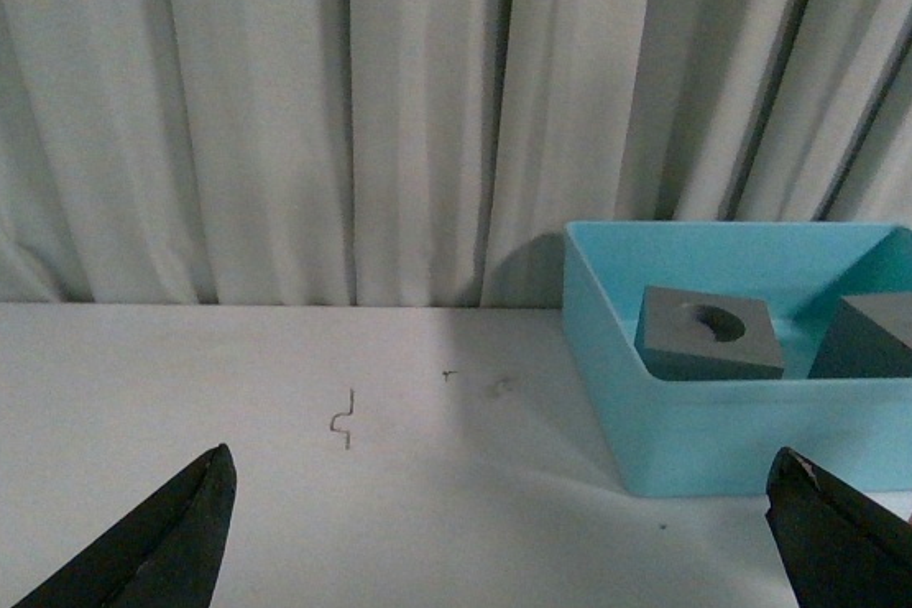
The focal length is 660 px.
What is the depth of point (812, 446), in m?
0.407
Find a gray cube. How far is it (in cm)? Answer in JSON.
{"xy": [697, 336], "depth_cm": 45.6}
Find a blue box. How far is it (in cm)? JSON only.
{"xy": [682, 437], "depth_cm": 39.8}
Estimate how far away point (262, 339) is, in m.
0.592
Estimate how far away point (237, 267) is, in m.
0.609
